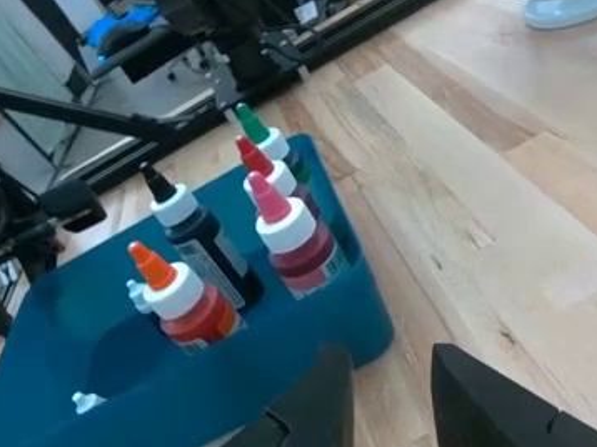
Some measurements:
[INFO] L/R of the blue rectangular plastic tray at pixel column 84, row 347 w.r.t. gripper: left
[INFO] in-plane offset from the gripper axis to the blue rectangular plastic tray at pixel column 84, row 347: 214 millimeters left, 151 millimeters down
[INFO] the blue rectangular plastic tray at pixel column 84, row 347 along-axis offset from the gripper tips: 283 millimeters
